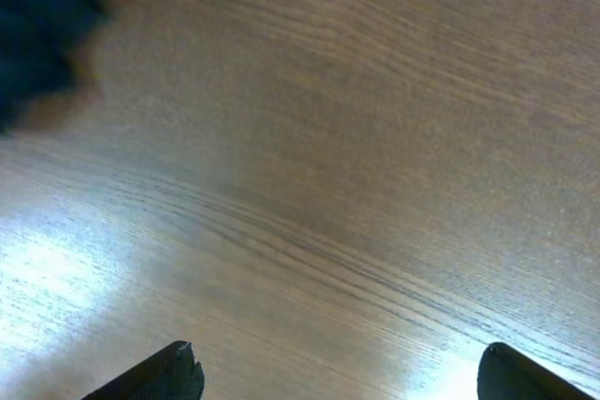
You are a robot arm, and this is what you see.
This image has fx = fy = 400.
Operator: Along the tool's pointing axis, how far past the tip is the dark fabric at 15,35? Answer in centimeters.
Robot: 27.8
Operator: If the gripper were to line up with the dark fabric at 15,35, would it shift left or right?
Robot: left
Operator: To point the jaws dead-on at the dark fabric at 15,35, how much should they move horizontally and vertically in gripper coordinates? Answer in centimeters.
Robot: 26.4 to the left and 7.4 up
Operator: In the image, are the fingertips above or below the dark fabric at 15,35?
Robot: below
